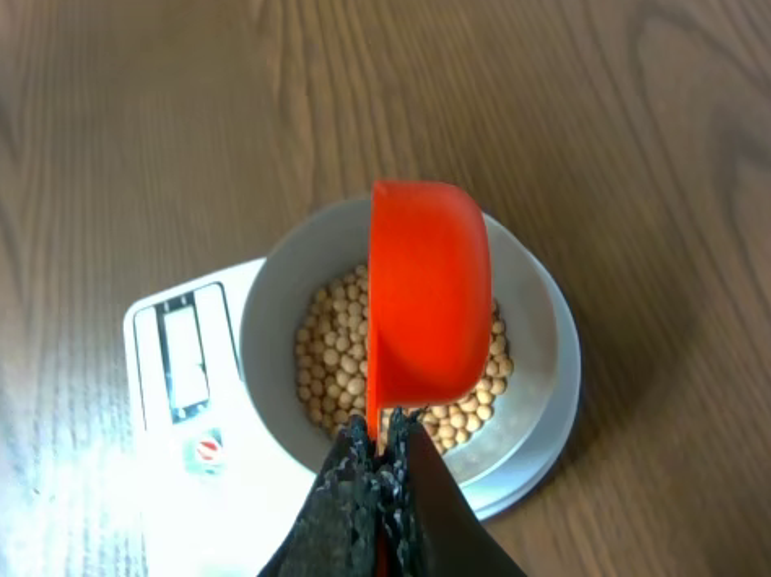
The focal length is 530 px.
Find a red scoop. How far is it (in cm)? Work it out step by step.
Pixel: (430, 251)
Opposite edges: (427, 403), (432, 182)
Apparent size = √((432 − 427)² + (403 − 182)²) = 221 px
Real size ≈ 5.7 cm
Depth = focal length × real size / apparent size = 530 × 5.7 / 221 = 13.7 cm
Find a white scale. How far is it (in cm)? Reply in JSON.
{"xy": [225, 485], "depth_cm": 24.6}
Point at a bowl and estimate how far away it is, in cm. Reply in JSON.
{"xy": [317, 252], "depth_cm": 23.2}
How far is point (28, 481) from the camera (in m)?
0.276
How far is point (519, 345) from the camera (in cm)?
21.8
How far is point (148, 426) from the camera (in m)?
0.264
